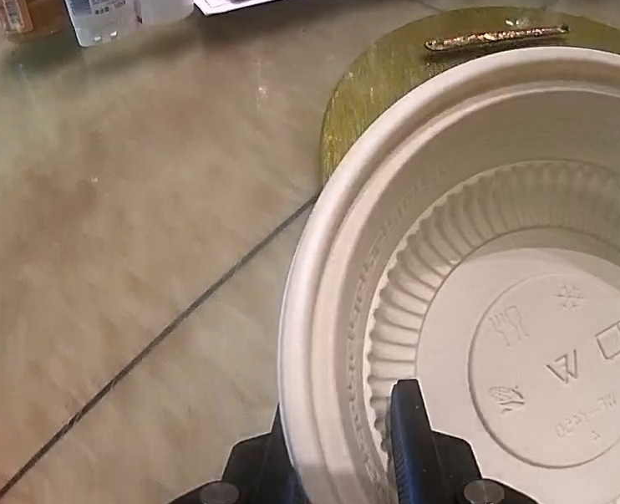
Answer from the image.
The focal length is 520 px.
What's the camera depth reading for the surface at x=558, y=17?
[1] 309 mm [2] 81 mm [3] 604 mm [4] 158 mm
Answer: 1
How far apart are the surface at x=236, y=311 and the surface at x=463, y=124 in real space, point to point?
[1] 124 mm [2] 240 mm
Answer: 1
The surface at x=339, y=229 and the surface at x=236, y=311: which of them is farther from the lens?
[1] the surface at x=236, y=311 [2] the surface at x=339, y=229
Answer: 1
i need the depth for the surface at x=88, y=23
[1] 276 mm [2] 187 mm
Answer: 1
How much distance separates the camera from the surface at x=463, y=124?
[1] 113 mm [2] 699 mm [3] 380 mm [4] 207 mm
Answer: 1
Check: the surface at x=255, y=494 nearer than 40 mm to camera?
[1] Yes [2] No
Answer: 2
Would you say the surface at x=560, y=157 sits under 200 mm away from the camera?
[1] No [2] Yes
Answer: 2
